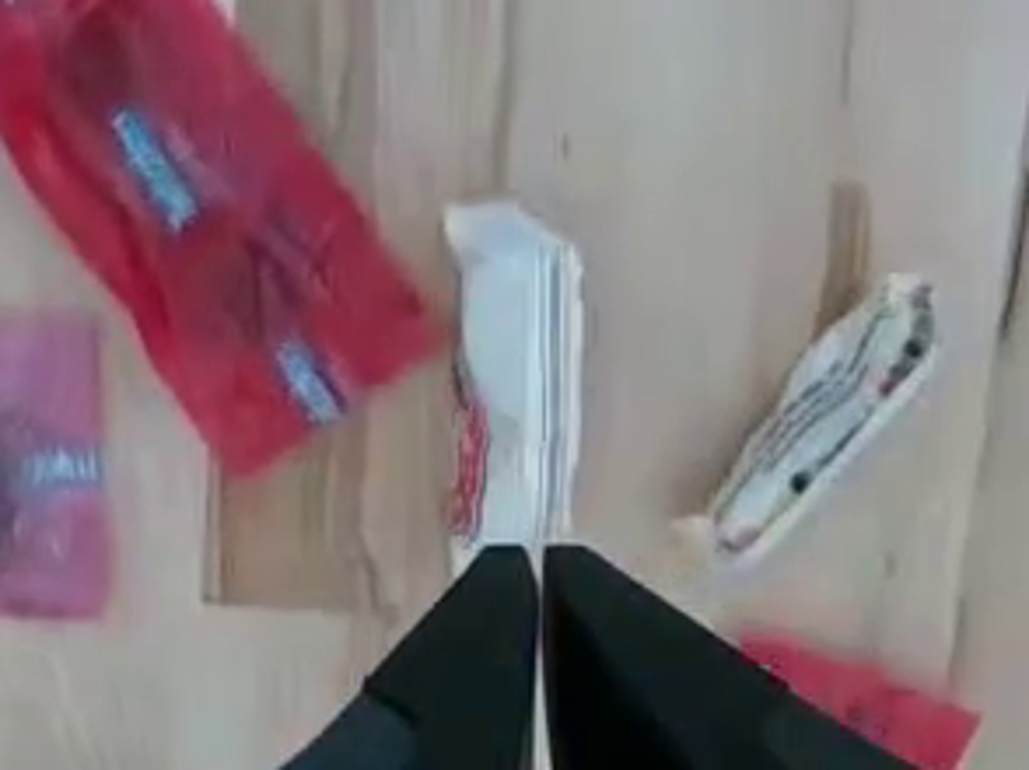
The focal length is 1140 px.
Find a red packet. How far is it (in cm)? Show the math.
Position in the image: (197, 201)
Opposite edges: (81, 256), (289, 113)
Apparent size = sqrt((289 - 81)^2 + (256 - 113)^2) = 252 px
Real size: about 5.3 cm
Depth = focal length * real size / apparent size = 1140 * 5.3 / 252 = 24.0 cm
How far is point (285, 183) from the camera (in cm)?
24.3
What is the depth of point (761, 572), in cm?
27.0
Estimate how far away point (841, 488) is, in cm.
27.0
